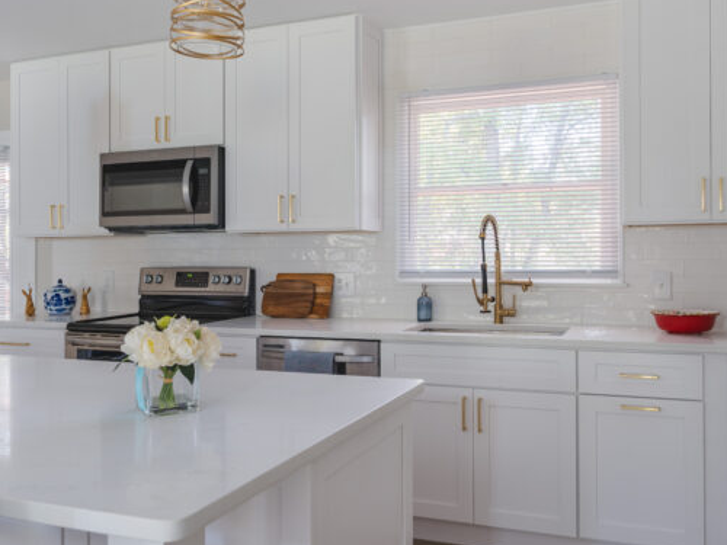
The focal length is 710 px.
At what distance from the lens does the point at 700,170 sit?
9.54 feet

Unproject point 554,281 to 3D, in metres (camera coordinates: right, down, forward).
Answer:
(0.94, 0.04, 3.48)

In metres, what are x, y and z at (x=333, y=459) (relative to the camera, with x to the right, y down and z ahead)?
(-0.06, 0.38, 1.45)

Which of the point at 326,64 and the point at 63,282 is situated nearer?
the point at 326,64

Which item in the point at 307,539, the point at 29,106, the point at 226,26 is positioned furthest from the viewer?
the point at 29,106

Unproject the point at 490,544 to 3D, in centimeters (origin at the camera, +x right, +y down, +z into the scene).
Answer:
(55, 117, 309)

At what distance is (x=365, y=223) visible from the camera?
359 centimetres

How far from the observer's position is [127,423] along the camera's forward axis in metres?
1.47

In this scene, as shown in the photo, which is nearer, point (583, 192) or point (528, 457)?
point (528, 457)

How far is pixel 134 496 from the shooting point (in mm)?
1038

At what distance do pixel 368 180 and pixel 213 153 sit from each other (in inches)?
33.6

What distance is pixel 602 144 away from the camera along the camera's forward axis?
3.42 m

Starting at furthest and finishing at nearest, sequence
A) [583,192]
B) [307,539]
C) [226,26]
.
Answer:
1. [583,192]
2. [226,26]
3. [307,539]

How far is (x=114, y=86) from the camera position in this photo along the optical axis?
4.07m

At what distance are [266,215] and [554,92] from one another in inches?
62.7

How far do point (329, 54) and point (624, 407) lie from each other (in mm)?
2159

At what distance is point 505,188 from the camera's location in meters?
3.61

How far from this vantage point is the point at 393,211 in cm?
379

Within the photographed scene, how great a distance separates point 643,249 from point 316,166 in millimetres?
1639

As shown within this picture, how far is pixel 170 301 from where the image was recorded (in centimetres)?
426

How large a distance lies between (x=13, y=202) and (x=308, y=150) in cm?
204

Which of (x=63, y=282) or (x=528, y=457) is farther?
(x=63, y=282)

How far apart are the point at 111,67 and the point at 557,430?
3.11 m
